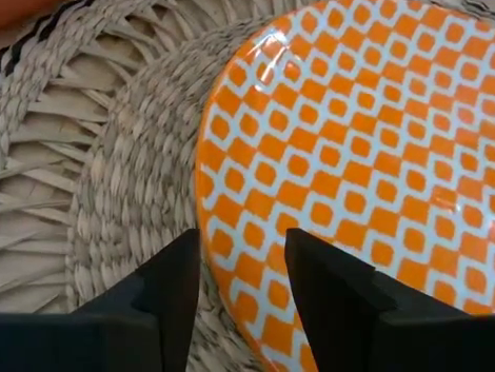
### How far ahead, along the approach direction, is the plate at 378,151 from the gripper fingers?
6.0 centimetres.

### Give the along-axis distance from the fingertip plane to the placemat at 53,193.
4.2 centimetres.

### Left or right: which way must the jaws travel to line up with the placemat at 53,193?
Left.

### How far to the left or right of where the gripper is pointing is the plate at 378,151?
Right by 6.8 centimetres.

